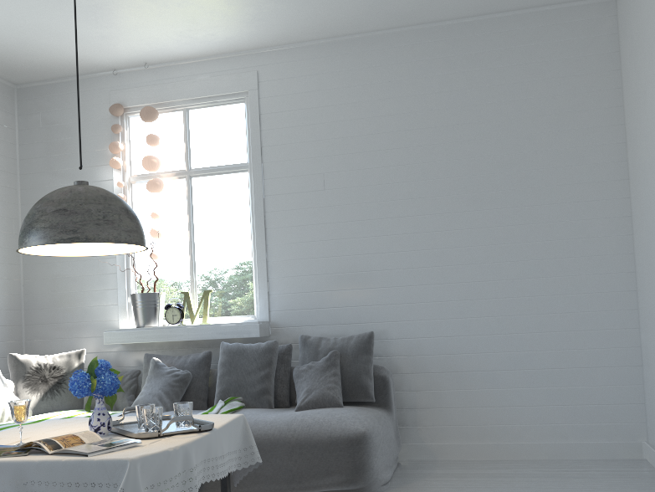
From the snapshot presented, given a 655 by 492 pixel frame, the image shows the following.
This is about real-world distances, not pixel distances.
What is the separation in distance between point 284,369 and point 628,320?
2774 millimetres

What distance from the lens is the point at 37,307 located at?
7129 mm

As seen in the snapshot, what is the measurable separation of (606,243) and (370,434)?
2.53m

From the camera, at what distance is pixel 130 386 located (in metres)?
6.32

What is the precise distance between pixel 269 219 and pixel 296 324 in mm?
966

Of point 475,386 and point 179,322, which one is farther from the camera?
point 179,322

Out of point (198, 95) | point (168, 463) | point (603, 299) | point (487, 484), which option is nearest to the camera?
point (168, 463)

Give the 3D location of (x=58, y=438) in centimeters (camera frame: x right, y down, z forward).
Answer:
(-112, 80, 304)

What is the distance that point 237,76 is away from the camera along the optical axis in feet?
22.4

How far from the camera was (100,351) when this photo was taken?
22.7 feet

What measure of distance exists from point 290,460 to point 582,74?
3.85 metres

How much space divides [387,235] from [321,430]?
200 centimetres

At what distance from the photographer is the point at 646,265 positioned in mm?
5438

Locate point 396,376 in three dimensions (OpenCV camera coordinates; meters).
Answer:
(0.58, 1.11, 6.27)

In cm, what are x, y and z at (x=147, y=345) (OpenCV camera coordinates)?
(-167, 93, 682)

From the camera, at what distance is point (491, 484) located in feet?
16.8

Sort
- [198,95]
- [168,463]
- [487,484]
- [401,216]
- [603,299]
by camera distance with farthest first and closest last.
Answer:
[198,95] → [401,216] → [603,299] → [487,484] → [168,463]

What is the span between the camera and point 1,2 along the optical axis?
5.58m

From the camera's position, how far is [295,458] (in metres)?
4.98

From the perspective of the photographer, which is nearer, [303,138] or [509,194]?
[509,194]

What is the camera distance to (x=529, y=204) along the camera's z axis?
614cm

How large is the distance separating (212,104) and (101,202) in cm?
373

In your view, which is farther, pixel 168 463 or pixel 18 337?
pixel 18 337
